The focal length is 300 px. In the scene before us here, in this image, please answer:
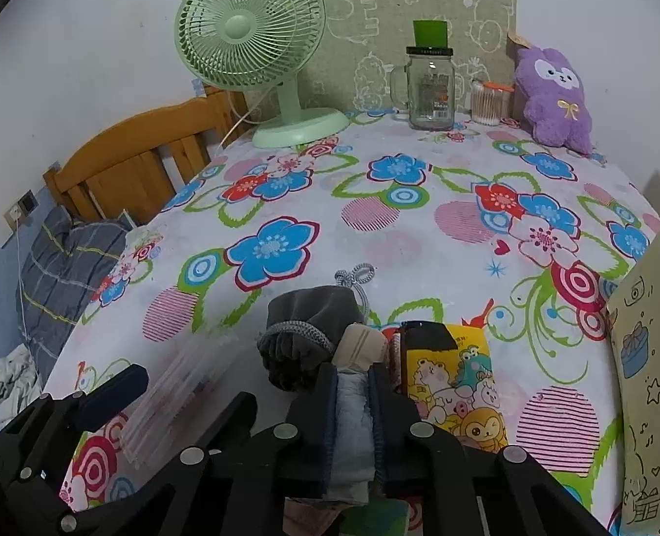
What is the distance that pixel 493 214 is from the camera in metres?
0.250

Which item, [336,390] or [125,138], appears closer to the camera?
[336,390]

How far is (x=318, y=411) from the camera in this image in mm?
87

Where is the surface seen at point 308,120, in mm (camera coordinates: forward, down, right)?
(480, -258, -40)

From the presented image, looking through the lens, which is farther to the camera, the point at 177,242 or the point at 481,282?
the point at 177,242

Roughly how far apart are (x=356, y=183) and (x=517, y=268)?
7.60 inches

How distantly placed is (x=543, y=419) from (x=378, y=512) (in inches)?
4.09

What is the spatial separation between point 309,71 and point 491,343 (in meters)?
0.597

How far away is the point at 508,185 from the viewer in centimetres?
28.7

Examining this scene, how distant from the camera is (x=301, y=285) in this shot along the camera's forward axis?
224 millimetres

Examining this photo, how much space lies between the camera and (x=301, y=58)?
13.73 inches

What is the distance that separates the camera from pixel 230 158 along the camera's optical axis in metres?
0.472

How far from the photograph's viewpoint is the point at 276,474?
0.200 feet

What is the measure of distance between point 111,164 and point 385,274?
0.930 meters

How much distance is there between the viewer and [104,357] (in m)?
0.205

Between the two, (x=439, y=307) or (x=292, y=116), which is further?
(x=292, y=116)

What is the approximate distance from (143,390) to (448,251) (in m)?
0.237

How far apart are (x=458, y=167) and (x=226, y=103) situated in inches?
19.59

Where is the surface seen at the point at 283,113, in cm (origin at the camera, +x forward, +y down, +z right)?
(47.9, -27.4, -8.5)

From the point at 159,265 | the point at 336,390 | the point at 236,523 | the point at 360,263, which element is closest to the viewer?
the point at 236,523

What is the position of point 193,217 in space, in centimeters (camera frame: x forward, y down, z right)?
(33.9, -6.4, -16.7)

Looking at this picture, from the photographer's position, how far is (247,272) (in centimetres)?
24.6

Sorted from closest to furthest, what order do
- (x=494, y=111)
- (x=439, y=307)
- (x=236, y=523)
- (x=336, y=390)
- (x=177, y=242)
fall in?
(x=236, y=523), (x=336, y=390), (x=439, y=307), (x=177, y=242), (x=494, y=111)
